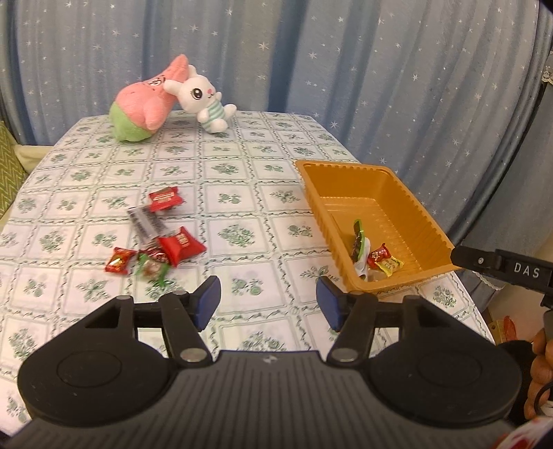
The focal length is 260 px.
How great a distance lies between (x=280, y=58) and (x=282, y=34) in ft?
0.300

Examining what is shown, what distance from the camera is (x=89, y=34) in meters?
0.596

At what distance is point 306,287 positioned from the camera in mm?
329

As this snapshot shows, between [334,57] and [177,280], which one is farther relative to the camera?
[334,57]

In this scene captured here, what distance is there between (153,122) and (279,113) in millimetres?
474

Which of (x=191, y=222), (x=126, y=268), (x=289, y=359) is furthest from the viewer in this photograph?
(x=191, y=222)

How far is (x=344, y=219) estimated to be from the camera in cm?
44.9

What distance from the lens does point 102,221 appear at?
349 millimetres

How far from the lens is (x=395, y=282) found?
10.82 inches

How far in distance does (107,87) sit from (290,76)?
2.315ft

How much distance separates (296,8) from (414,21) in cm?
41.9

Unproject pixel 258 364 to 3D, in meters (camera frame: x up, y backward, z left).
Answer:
(-0.037, -0.057, 0.003)

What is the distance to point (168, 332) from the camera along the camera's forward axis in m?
0.070

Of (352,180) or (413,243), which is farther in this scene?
(352,180)

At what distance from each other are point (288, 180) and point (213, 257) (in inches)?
9.43

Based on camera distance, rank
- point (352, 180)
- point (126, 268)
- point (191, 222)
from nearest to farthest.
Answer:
point (126, 268)
point (191, 222)
point (352, 180)

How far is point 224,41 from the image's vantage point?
719 millimetres

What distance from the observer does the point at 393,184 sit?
0.470 m

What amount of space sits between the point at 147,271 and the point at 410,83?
0.986 metres

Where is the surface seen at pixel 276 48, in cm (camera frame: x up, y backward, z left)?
(53.8, -68.9, -2.2)

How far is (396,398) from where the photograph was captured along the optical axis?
41 millimetres

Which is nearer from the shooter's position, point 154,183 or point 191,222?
point 191,222

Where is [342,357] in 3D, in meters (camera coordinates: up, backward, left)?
(-0.037, -0.059, -0.019)
